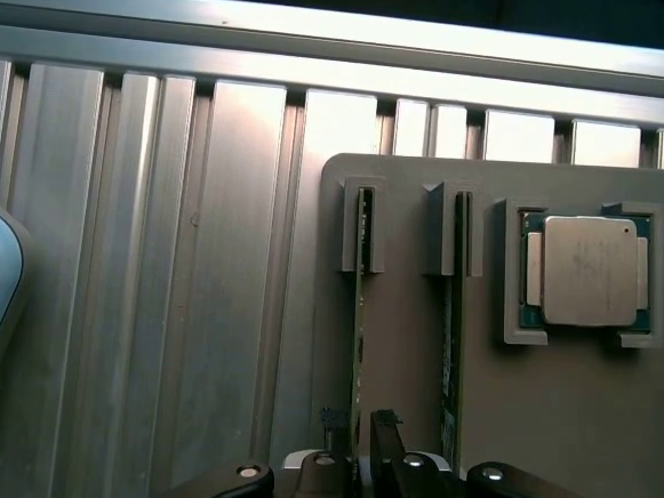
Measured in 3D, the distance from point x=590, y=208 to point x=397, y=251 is 8.5 cm.
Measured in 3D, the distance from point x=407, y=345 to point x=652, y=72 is 16.8 cm.
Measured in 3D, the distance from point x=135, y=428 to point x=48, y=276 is 7.4 cm.
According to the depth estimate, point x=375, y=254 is 16.3 cm from the camera.
